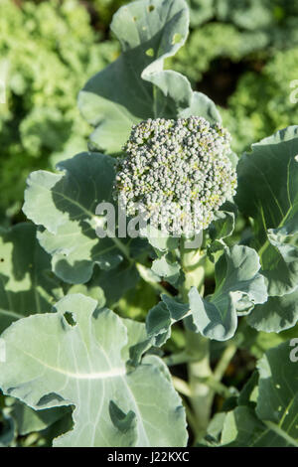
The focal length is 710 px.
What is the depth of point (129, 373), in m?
0.637
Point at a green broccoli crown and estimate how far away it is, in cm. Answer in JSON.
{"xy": [176, 172], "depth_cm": 56.9}
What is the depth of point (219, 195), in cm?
57.9
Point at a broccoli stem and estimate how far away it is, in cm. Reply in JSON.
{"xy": [196, 344], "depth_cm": 72.6}
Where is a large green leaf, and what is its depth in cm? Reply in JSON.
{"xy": [74, 216], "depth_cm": 65.3}
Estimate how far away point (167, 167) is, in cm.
56.8
